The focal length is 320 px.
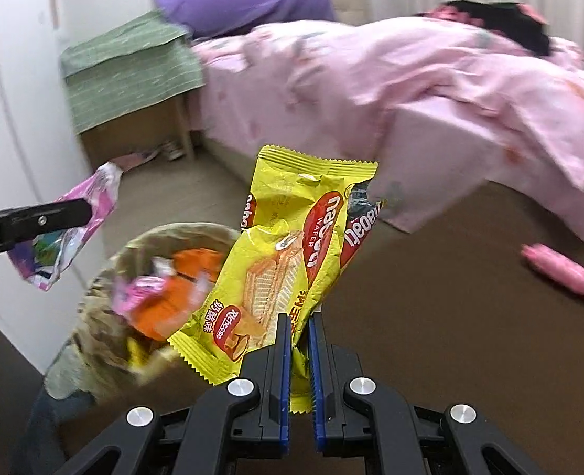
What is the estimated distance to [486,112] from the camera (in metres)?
0.424

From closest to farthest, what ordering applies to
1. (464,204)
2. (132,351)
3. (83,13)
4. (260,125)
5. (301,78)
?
(132,351)
(464,204)
(301,78)
(260,125)
(83,13)

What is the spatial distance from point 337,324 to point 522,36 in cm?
78.4

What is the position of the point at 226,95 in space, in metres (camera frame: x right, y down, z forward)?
(-0.274, -0.592, 1.247)

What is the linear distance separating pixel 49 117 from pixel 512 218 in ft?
3.823

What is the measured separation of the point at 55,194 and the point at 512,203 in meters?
0.956

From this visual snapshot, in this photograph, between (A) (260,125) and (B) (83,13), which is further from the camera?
(B) (83,13)

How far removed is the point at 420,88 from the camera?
20.81 inches

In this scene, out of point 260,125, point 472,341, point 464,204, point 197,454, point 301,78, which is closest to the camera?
point 197,454

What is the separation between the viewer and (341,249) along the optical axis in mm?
132

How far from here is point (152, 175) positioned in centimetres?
168.7

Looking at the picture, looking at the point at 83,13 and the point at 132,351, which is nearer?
the point at 132,351

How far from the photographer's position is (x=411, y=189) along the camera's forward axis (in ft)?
1.938

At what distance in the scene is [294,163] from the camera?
6.59 inches

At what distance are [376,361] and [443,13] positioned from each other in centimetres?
81.9

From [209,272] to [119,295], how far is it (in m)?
0.114

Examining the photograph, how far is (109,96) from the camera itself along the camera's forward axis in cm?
130.3

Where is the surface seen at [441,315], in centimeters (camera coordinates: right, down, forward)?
(12.8, 6.7, 25.3)

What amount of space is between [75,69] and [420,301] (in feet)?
5.390

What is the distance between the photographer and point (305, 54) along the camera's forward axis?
594mm

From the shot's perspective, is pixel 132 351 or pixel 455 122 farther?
pixel 455 122

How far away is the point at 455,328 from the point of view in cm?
24.2

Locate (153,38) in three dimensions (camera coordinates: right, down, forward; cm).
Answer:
(-67.7, -97.3, 125.8)
